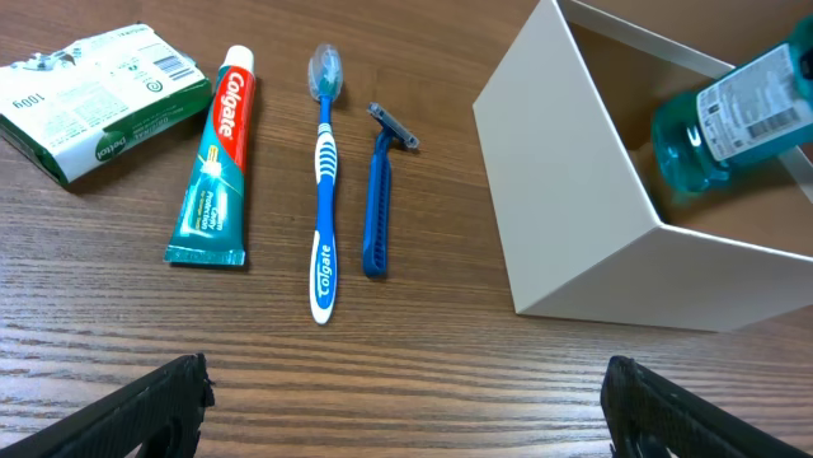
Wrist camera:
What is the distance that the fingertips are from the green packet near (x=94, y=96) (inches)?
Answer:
~7.8 inches
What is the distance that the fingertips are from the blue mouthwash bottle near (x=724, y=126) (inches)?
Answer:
~12.4 inches
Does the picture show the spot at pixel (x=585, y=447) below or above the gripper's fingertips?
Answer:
below
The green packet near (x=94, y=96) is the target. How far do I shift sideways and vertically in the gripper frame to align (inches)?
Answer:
left: 5.7 inches / up: 1.8 inches
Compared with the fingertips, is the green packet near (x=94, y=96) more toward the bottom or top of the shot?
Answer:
top
